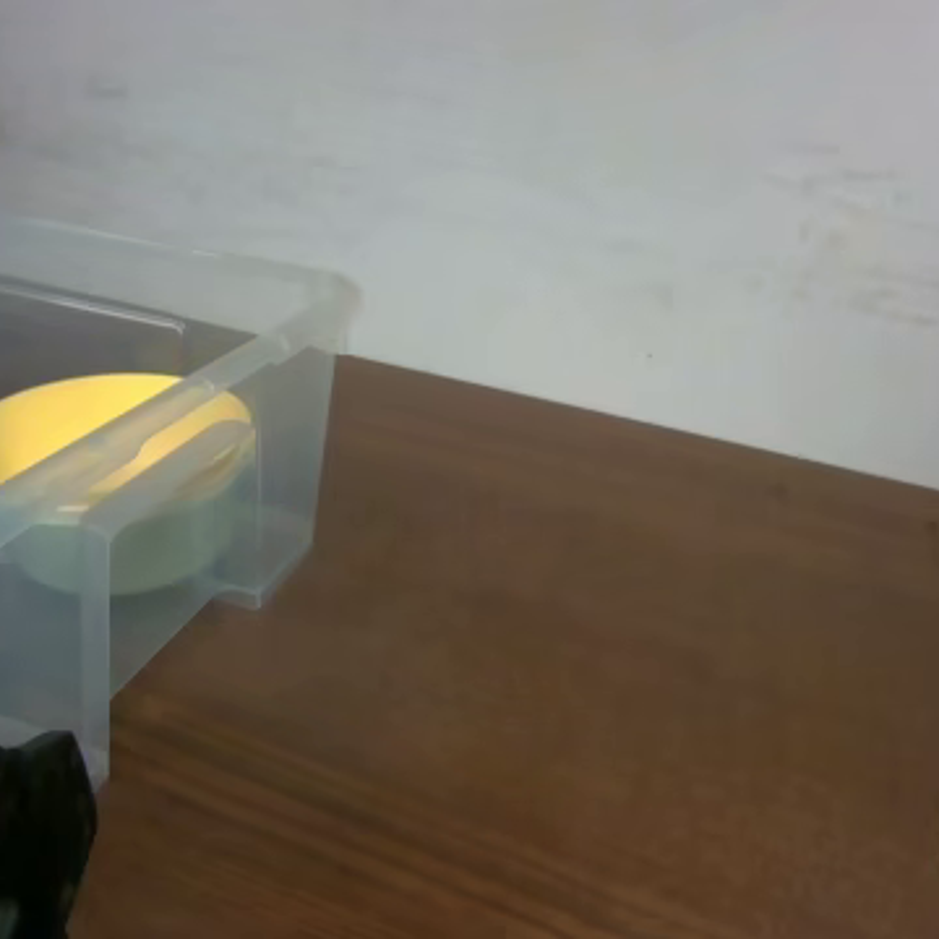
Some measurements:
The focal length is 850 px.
<question>How far must the jaws travel forward to reach the level of the yellow bowl at pixel (50, 416)? Report lengths in mm. Leave out the unit.</question>
<answer>299</answer>
<question>Before grasping the yellow bowl at pixel (50, 416), should you move the gripper right? (yes/no)</question>
<answer>no</answer>
